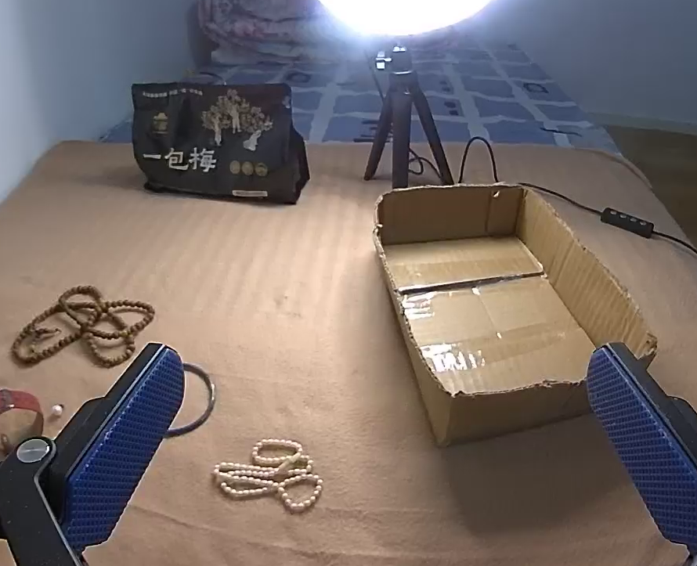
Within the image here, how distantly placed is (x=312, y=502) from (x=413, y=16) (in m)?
0.453

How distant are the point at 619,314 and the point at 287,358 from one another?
0.268 meters

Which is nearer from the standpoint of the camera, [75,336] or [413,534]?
[413,534]

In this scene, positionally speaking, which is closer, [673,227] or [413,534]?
[413,534]

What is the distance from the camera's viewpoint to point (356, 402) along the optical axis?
352mm

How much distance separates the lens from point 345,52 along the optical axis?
1176mm

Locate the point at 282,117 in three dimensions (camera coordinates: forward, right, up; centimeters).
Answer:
(53.2, -7.9, 18.9)

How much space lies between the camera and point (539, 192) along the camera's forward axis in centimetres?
59.4

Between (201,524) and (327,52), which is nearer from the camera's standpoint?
(201,524)

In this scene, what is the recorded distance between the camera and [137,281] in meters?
0.466

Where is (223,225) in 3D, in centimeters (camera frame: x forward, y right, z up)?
(54.8, -14.6, 6.5)

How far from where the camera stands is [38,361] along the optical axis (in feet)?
1.226

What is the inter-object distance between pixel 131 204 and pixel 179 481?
41.0 cm

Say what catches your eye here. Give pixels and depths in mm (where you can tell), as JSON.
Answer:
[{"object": "open cardboard box", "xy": [497, 304], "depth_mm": 421}, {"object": "pearl necklace", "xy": [270, 476]}, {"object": "bead necklace", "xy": [86, 324]}]

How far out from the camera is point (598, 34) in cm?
145.4

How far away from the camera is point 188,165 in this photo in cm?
58.6

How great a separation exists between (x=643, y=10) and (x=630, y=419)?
6.387ft

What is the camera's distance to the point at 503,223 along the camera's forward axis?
50.0 cm
